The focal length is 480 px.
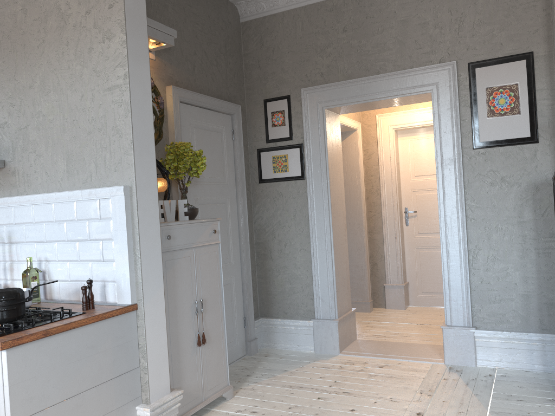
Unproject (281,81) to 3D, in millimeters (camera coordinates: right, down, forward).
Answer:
(-160, -1176, 4462)

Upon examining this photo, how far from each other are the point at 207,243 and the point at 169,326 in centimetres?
63

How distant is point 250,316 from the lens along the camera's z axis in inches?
173

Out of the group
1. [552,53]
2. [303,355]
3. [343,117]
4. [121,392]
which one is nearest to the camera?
[121,392]

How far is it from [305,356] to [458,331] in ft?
4.38

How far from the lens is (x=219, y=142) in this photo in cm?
418

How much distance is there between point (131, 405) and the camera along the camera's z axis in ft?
8.61

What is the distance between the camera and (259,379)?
3.77 m

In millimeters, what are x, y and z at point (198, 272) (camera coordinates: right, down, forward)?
(-666, 431, 3192)

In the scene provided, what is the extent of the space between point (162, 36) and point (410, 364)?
3.12 m

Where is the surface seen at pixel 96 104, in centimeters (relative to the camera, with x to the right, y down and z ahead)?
(-117, -60, 278)

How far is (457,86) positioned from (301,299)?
2277 millimetres

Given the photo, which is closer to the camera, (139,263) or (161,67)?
(139,263)

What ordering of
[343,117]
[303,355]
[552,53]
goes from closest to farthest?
[552,53]
[303,355]
[343,117]

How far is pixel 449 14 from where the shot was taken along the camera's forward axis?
12.4ft

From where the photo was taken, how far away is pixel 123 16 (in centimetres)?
267

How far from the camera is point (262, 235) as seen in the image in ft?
15.1

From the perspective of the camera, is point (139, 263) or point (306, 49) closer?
point (139, 263)

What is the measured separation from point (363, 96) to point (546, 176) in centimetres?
156

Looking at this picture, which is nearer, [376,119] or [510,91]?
[510,91]

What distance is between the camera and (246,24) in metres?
4.61

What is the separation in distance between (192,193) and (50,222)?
1.12 metres

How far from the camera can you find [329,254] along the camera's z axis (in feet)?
14.1
